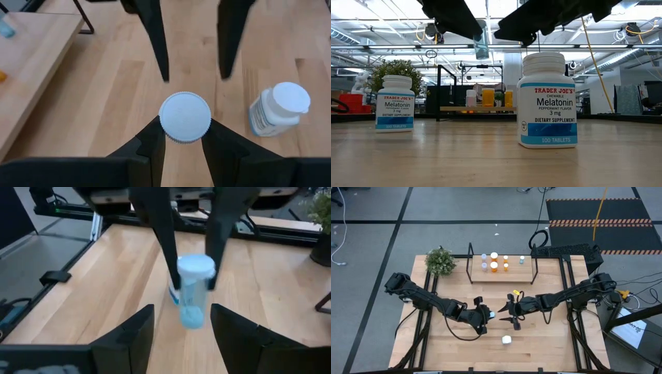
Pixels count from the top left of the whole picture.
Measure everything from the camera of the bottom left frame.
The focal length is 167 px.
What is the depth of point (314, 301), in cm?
33.2
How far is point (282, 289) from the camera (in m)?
0.354
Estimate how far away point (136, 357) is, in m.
0.066
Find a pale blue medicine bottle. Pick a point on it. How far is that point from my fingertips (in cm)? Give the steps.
Where the fingertips would meet: at (182, 309), depth ≈ 10.9 cm
Pale blue medicine bottle: at (195, 293), depth ≈ 12.4 cm
Ahead = object depth − fingertip depth = 12.4 − 10.9 = 1.5 cm
Right of the fingertips ≈ 1.1 cm
Down from the fingertips ≈ -0.9 cm
Total distance = √(ahead² + right² + down²) = √(1.5² + 1.1² + (-0.9)²) = 2.1 cm
